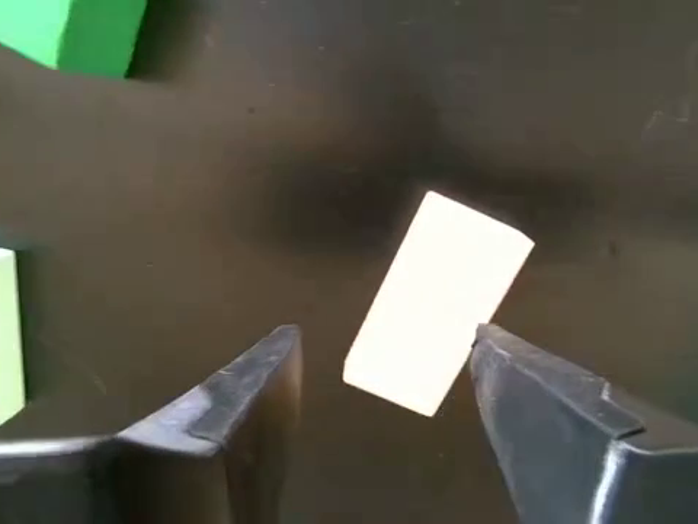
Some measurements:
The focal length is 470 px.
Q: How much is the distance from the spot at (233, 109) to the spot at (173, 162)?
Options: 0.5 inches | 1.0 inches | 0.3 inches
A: 1.0 inches
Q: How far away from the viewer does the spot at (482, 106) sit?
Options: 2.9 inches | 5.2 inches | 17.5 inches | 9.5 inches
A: 5.2 inches
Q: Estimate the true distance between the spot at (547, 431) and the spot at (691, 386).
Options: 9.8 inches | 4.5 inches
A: 4.5 inches
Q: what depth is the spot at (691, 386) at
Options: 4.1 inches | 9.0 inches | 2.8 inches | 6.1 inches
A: 6.1 inches
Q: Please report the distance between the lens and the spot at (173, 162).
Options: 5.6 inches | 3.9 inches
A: 5.6 inches
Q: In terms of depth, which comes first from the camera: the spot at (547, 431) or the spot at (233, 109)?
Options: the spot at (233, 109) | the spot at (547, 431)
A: the spot at (547, 431)
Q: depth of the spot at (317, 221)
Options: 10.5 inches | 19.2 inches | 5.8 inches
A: 5.8 inches
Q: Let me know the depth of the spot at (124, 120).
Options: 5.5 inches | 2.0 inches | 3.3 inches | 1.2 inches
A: 5.5 inches
